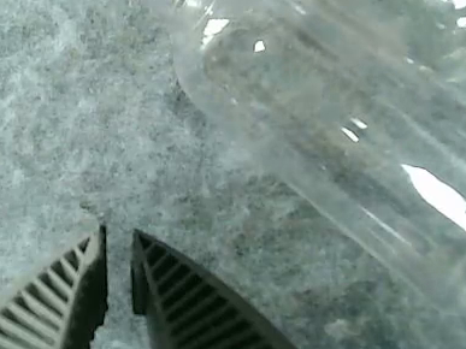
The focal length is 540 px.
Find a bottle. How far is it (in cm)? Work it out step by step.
Pixel: (413, 172)
Opposite edges: (312, 203), (408, 66)
Size in the image = sqrt((408 - 312)^2 + (203 - 66)^2) = 167 px
Physical size ≈ 4.6 cm
Distance = focal length * physical size / size in the image = 540 * 4.6 / 167 = 14.9 cm
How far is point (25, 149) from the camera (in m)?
0.156
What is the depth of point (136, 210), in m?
0.148
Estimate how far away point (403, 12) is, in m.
0.151
